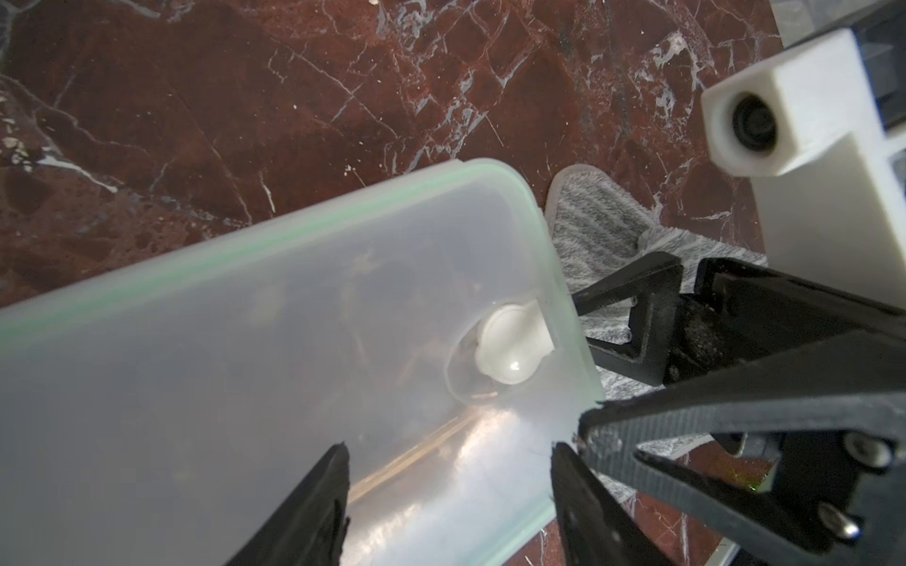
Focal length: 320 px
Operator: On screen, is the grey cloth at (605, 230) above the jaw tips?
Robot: yes
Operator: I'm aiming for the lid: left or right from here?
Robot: left
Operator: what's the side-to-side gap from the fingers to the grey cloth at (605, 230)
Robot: right by 11.3 cm
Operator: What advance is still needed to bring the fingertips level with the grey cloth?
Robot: 15.8 cm
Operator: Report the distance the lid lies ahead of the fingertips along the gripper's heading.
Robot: 5.2 cm
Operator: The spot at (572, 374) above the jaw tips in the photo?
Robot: yes
